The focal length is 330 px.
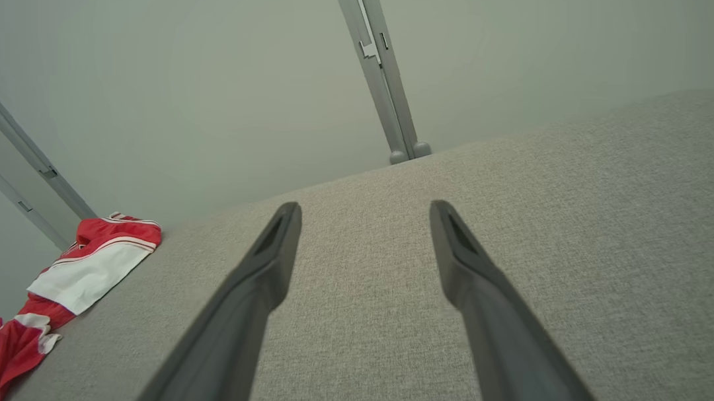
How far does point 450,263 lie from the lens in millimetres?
89

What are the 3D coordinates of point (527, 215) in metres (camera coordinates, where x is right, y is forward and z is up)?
(0.138, 0.265, -0.012)

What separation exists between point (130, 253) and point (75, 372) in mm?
164

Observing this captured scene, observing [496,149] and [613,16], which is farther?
[613,16]

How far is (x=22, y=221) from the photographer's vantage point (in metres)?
0.68

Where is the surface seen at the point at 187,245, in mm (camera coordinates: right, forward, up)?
(-221, 425, -59)

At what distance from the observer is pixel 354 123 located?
0.68 metres

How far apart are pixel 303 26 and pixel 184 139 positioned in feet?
1.19

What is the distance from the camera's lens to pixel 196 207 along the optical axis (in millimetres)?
815

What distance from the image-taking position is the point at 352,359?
0.22 m

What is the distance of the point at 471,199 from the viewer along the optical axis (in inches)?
11.96

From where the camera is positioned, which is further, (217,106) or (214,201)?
(214,201)

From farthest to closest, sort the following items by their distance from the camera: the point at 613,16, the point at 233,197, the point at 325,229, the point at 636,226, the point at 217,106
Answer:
the point at 233,197
the point at 217,106
the point at 613,16
the point at 325,229
the point at 636,226

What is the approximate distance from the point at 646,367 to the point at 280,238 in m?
0.19

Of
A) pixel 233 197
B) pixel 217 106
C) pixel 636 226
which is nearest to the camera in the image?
pixel 636 226

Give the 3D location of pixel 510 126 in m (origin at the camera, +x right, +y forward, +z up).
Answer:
(0.309, 0.653, 0.150)

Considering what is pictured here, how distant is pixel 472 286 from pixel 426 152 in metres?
0.65

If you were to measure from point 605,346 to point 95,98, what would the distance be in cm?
89.5

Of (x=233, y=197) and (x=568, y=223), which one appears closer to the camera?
(x=568, y=223)

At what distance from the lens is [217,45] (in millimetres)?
602

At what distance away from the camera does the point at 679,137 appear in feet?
0.94

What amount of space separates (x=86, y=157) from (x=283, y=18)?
1.912 ft

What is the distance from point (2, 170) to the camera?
0.68 metres
